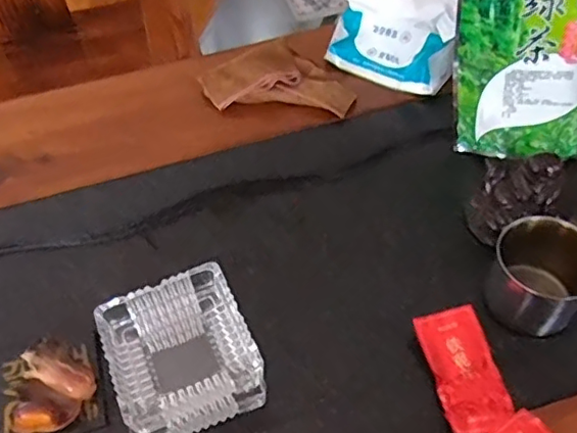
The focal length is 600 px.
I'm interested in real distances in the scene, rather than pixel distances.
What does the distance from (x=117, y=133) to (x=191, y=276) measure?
0.267m

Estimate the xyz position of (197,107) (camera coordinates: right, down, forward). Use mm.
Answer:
(-117, -140, 774)

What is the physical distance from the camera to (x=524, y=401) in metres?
0.543

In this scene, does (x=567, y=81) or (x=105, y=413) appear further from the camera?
(x=567, y=81)

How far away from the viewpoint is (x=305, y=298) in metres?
0.613

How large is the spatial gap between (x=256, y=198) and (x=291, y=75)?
7.10 inches

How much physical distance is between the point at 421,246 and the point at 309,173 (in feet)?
0.506

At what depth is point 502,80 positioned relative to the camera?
2.192 ft

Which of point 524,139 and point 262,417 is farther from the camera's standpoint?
point 524,139

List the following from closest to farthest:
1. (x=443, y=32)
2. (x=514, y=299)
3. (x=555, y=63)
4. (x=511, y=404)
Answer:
(x=511, y=404)
(x=514, y=299)
(x=555, y=63)
(x=443, y=32)

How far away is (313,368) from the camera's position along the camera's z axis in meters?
0.563

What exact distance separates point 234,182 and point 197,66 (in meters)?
0.206

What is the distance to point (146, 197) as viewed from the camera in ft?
2.303

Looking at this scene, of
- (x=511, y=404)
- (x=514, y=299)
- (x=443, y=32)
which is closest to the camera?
(x=511, y=404)

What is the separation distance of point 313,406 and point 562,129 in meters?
0.401

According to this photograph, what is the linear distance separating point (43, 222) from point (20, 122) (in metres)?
0.162

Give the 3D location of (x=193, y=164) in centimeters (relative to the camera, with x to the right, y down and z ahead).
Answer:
(-11.6, -6.3, 73.0)

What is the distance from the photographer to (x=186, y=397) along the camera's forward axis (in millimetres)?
524

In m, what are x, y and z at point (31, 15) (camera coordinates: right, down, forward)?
(-0.573, -0.447, 1.321)

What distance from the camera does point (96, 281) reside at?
0.646m

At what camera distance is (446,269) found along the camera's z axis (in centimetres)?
61.6

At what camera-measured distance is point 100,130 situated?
29.34 inches

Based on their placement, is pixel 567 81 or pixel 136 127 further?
pixel 136 127
